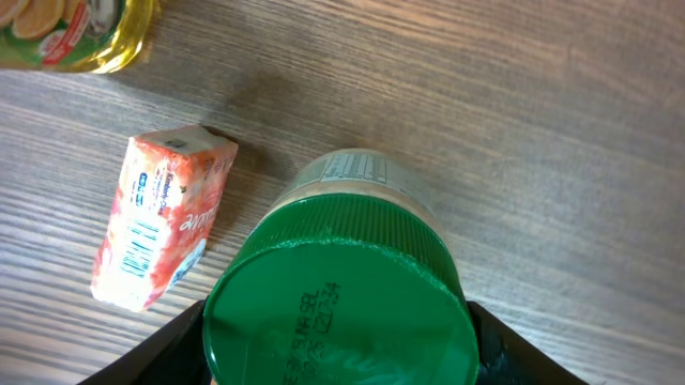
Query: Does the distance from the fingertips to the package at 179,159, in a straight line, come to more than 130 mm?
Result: nope
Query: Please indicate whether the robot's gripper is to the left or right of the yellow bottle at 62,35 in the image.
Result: right
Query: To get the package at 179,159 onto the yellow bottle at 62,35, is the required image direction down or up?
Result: up
